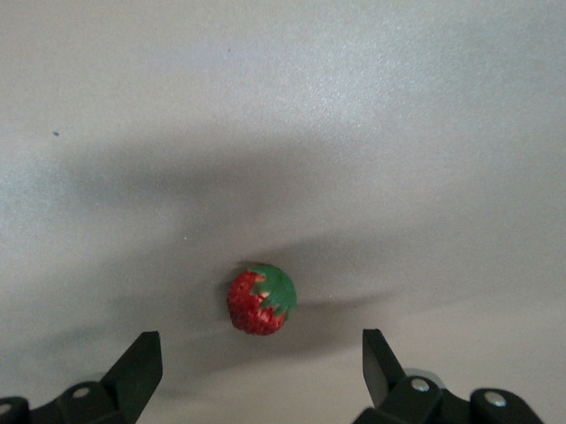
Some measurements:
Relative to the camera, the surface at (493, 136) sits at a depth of 160 millimetres.
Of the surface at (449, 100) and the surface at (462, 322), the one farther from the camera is the surface at (462, 322).
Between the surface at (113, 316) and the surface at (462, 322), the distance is 185 millimetres.
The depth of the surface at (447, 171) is 163 millimetres.
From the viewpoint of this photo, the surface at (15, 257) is 167 millimetres away.
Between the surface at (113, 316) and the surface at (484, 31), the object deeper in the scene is the surface at (113, 316).
